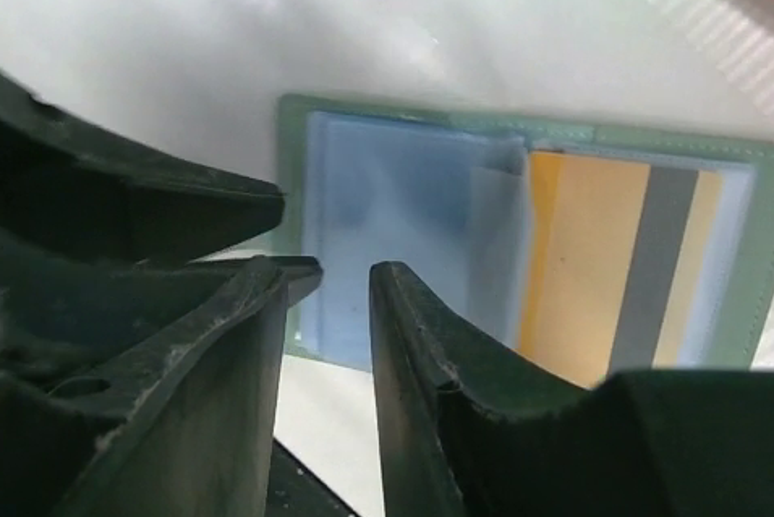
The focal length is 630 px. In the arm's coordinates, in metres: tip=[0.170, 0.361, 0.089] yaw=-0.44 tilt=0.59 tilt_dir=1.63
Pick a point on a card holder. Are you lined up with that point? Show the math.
Card holder: at (604, 248)
Spot straight below the gripper: (394, 190)
Offset right in the image ~ 0.066 m
Offset up in the image ~ -0.014 m
Image right, in the arm's axes = (cos(yaw), sin(yaw)) = (cos(-0.44), sin(-0.44)) = (0.905, -0.426)
Image up, in the arm's axes = (-sin(yaw), cos(yaw)) = (0.426, 0.905)
Move = offset right * image right + offset up * image up = 0.066 * (0.905, -0.426) + (-0.014) * (0.426, 0.905) = (0.054, -0.041) m
New position = tip + move = (0.170, 0.361) + (0.054, -0.041) = (0.224, 0.320) m
Distance to move = sqrt(0.054**2 + (-0.041)**2) = 0.068 m
Lined up (within 0.02 m)? 0.068 >= 0.02, so no
